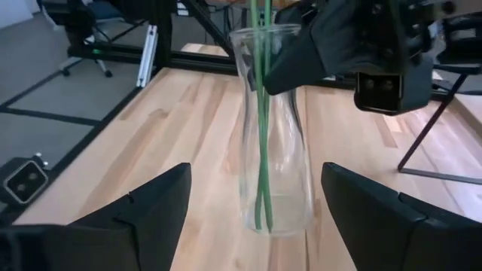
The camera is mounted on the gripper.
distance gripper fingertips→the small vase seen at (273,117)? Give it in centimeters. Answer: 6.2 cm.
